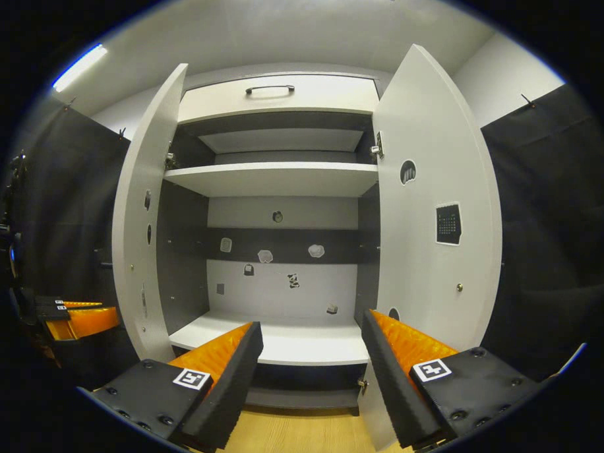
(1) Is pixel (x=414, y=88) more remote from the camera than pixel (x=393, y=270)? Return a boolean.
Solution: False
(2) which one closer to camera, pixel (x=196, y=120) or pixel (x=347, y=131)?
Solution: pixel (x=196, y=120)
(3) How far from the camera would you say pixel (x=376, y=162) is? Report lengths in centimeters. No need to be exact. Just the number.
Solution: 39
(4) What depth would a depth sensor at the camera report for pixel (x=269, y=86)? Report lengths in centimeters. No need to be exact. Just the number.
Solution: 36
